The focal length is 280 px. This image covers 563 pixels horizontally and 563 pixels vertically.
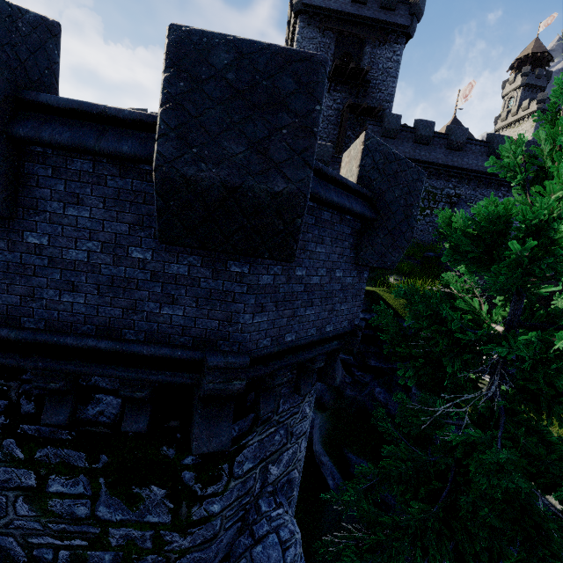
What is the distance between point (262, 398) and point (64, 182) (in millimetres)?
3838

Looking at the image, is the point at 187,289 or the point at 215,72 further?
the point at 187,289

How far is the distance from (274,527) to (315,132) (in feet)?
20.6

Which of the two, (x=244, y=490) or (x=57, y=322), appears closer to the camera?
(x=57, y=322)

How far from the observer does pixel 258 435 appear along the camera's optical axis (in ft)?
15.8

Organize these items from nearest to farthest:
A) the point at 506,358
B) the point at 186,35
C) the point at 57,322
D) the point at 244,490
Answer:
the point at 186,35
the point at 57,322
the point at 506,358
the point at 244,490

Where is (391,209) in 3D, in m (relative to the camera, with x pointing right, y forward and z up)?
(1.96, 5.01, 1.28)

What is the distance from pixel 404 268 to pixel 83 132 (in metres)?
16.5

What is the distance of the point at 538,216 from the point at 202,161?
4.28m

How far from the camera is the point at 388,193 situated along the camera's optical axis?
16.3 ft

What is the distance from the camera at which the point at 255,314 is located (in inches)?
136

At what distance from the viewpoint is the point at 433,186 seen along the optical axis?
2561cm

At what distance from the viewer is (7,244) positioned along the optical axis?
3.06 metres

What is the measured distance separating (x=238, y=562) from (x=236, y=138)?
6.44 metres

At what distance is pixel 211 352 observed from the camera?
10.8 ft

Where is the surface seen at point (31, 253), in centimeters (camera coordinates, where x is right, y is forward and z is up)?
(-275, 309, 30)

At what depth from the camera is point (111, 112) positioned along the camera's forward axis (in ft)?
9.46

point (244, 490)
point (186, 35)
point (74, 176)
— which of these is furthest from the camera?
point (244, 490)

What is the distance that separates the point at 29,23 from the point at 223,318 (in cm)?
362

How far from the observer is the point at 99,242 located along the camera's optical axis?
3.12 meters

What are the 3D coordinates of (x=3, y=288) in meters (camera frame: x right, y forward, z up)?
(-3.08, 3.12, -0.07)

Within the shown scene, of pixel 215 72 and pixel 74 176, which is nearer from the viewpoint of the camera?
pixel 215 72

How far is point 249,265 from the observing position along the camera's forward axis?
328 centimetres
